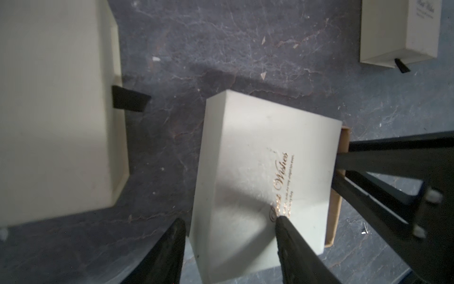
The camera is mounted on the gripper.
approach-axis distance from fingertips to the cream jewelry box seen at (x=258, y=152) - 1.3cm
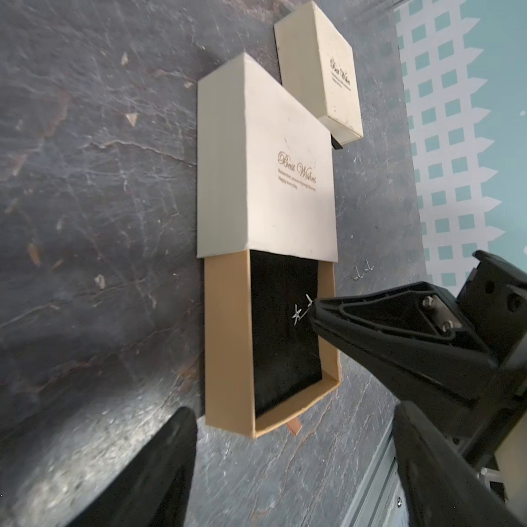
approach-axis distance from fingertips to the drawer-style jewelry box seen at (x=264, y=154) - 9.2cm
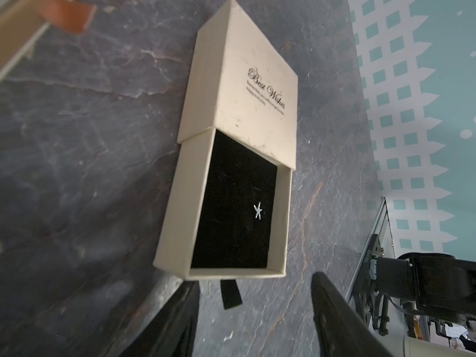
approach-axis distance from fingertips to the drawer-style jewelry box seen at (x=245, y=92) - 6.6cm
